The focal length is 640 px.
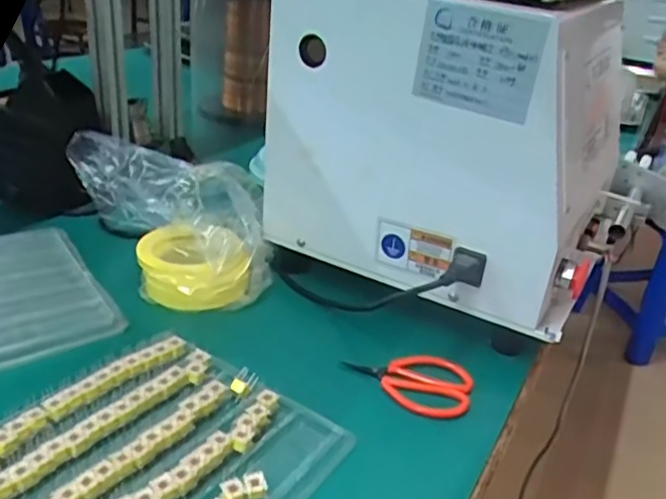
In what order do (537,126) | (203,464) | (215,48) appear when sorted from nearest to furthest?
(203,464) → (537,126) → (215,48)

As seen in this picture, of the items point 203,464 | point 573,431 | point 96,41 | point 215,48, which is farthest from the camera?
point 573,431

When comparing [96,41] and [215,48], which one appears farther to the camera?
[215,48]

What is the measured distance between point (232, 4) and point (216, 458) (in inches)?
32.91

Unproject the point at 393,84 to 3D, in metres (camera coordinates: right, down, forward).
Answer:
(0.052, -0.142, 0.555)

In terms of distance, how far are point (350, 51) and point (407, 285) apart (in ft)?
0.724

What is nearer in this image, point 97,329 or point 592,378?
point 97,329

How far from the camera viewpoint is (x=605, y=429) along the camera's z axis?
1639 millimetres

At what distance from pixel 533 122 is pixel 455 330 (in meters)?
0.214

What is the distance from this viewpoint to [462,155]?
21.60 inches

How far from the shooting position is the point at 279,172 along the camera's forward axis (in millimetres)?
648

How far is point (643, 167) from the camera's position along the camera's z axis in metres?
0.858

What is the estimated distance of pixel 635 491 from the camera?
1.598m

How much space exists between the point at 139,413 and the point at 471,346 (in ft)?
1.014

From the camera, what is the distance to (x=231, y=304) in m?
0.636

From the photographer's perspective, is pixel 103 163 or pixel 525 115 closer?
pixel 525 115

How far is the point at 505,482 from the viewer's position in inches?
45.74

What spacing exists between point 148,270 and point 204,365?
14.7cm

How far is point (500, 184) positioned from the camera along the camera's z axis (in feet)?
1.764

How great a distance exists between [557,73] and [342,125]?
201mm

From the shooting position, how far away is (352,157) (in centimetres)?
60.7

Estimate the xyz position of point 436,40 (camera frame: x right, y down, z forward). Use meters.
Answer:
(0.083, -0.167, 0.516)

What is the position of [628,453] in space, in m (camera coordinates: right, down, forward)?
(0.767, 0.530, 1.640)
